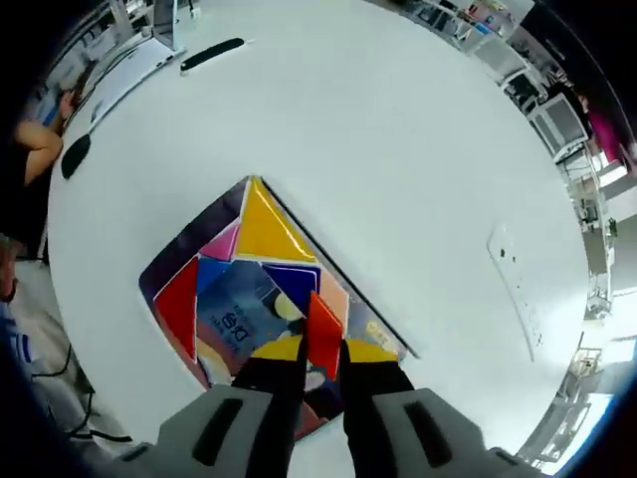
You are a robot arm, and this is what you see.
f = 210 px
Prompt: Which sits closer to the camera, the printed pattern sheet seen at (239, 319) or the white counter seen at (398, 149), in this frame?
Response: printed pattern sheet

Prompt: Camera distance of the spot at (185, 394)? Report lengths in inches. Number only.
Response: 4.9

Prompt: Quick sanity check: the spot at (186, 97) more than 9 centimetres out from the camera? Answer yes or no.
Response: Yes.

